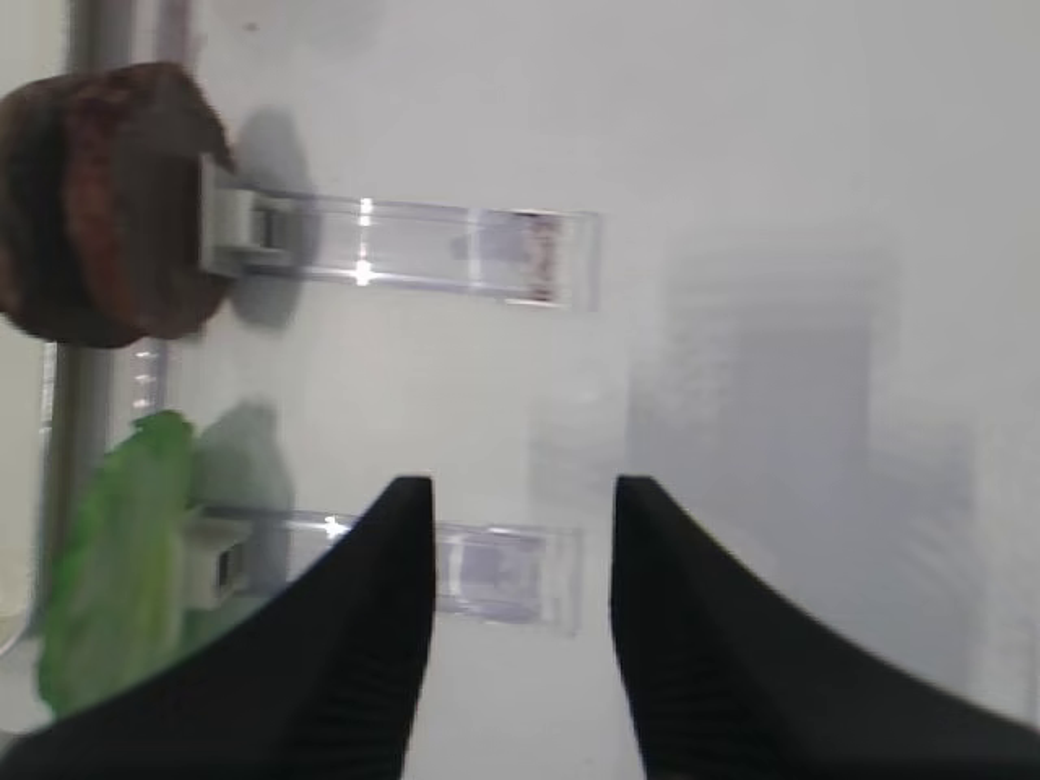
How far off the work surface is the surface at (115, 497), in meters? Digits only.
0.076
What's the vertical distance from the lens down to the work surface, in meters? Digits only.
0.309
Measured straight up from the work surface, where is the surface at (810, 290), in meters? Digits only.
0.000
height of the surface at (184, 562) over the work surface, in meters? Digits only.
0.043
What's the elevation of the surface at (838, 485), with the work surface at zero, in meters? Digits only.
0.000
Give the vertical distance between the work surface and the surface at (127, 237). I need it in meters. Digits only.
0.084
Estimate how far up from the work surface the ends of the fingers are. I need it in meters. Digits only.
0.187
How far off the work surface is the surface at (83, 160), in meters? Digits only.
0.094
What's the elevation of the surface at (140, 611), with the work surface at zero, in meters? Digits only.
0.059
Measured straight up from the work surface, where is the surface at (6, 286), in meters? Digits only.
0.082
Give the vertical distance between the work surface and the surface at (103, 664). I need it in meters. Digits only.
0.079
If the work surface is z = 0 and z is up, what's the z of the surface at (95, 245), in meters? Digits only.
0.089
